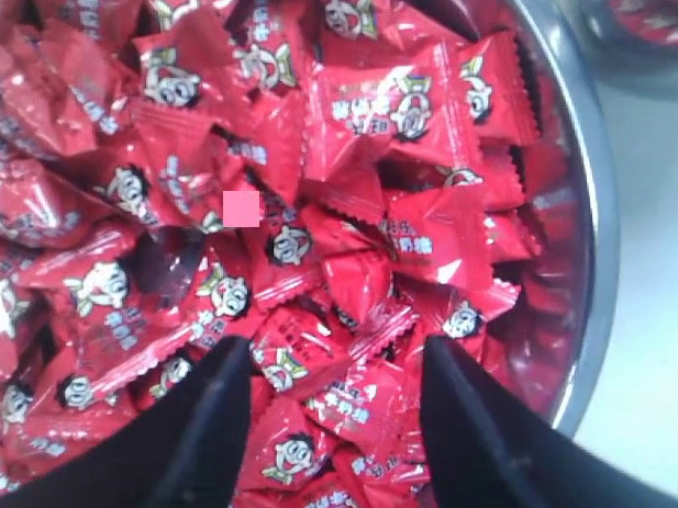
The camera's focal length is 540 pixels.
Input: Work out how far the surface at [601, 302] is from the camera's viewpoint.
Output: Roughly 14.3 cm
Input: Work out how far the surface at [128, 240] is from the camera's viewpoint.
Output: Roughly 14.5 cm
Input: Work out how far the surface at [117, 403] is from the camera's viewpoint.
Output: Roughly 15.9 cm
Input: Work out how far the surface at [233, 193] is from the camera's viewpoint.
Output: Roughly 12.8 cm
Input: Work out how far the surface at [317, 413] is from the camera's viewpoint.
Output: Roughly 16.8 cm
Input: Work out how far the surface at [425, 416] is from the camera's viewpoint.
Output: Roughly 11.6 cm
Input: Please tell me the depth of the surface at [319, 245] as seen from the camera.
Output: Roughly 13.8 cm
